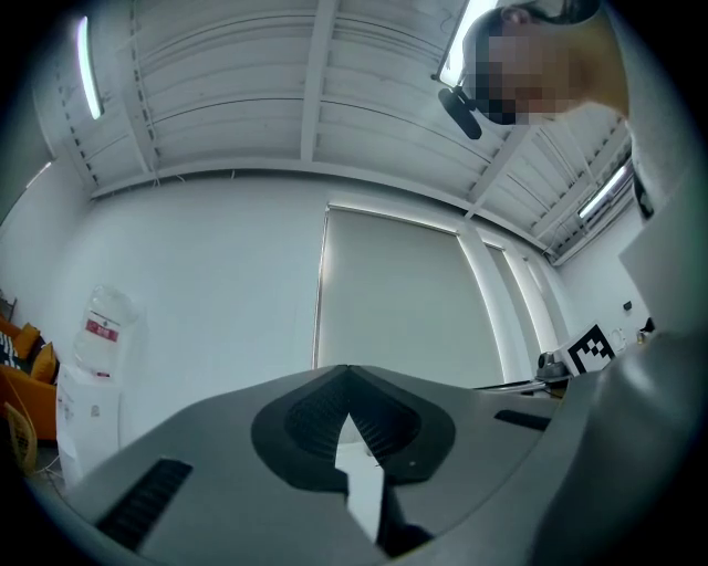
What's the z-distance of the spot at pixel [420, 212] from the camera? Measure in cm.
159.9 centimetres
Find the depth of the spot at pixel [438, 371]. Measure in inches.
37.2 inches
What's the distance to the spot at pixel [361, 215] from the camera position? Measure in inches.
61.4 inches
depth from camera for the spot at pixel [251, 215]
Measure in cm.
108.4 centimetres
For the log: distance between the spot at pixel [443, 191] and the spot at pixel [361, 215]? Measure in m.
0.928 metres
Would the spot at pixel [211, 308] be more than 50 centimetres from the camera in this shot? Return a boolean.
true
